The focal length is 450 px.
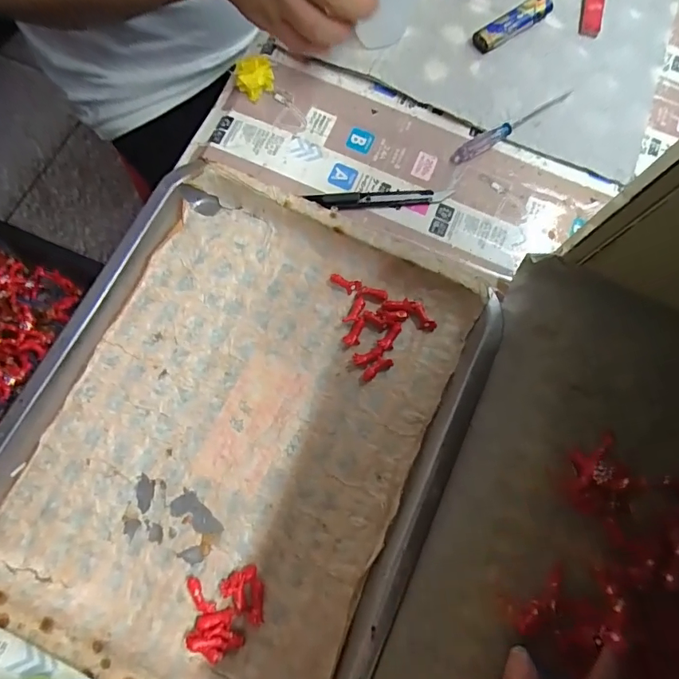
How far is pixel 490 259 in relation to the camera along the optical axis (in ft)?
1.15

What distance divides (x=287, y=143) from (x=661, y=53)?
0.35 metres

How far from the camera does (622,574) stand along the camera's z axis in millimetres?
272

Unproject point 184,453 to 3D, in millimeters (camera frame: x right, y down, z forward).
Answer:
(-102, 75, 297)

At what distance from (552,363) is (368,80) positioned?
27.4cm

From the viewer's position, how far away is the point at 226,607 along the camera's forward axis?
0.27 metres

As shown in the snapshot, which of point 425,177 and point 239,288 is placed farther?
point 425,177

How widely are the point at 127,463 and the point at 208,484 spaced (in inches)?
2.11

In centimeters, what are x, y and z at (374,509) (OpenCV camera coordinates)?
(2.2, 11.0, 29.3)

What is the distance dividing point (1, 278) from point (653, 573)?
0.65 metres

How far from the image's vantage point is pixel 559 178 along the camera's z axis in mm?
369

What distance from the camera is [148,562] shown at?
0.28 metres

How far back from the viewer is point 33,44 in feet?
1.70

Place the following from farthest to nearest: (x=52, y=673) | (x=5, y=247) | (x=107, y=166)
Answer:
1. (x=107, y=166)
2. (x=5, y=247)
3. (x=52, y=673)

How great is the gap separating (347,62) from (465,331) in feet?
0.81

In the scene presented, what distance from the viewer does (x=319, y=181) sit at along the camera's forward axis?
0.35 meters

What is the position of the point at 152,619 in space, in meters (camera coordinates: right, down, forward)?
(-0.111, 0.167, 0.270)

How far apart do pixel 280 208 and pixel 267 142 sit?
7.1 centimetres

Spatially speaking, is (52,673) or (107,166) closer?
(52,673)

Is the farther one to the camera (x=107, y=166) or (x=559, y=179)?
(x=107, y=166)

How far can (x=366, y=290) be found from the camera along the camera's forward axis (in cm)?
32.9

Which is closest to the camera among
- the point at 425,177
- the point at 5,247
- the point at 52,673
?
the point at 52,673

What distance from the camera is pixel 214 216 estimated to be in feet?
1.11
